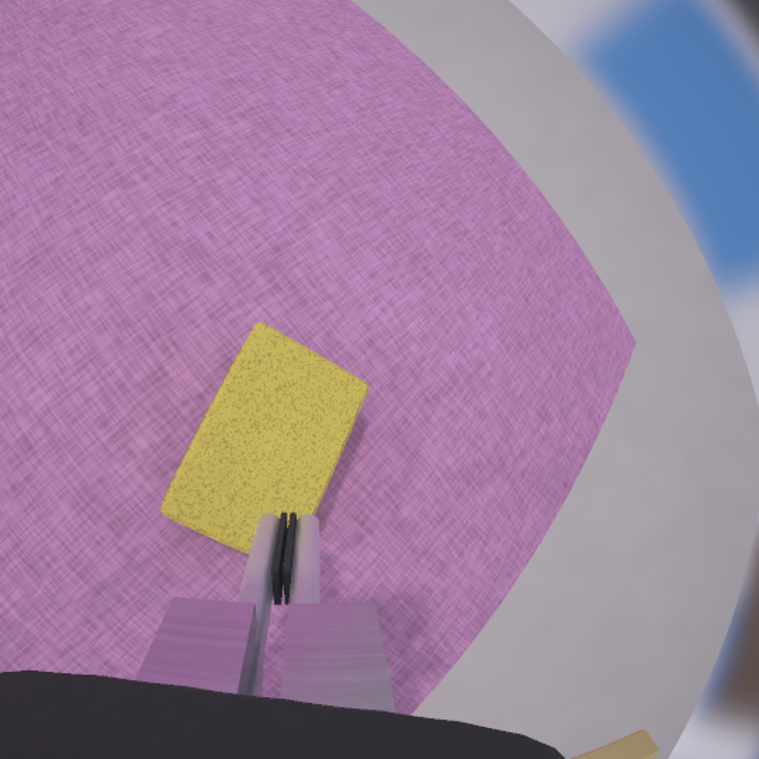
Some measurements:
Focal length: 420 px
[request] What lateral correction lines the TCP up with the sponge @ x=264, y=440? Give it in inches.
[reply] 0.5 inches to the left
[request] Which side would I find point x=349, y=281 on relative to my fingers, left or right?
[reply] right
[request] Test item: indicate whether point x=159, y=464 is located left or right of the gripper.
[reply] left
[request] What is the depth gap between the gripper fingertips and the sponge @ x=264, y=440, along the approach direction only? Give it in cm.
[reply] 4.5 centimeters
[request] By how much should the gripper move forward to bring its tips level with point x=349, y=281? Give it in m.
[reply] 0.131 meters
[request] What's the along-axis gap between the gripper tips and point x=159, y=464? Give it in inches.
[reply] 2.4 inches
